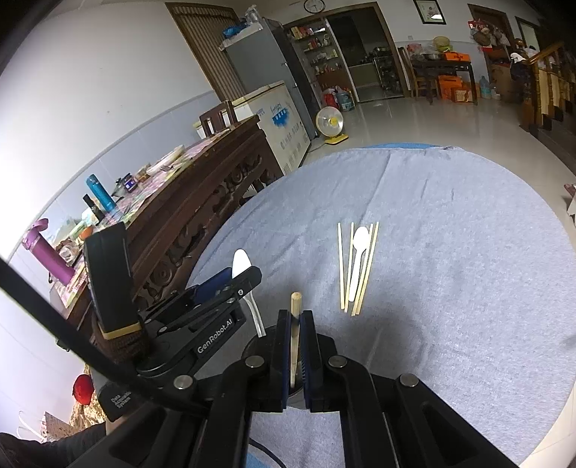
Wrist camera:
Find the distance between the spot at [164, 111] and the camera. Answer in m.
1.52
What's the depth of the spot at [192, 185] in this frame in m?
0.59
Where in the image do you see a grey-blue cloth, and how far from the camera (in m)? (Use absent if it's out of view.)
[457, 254], 0.30 metres
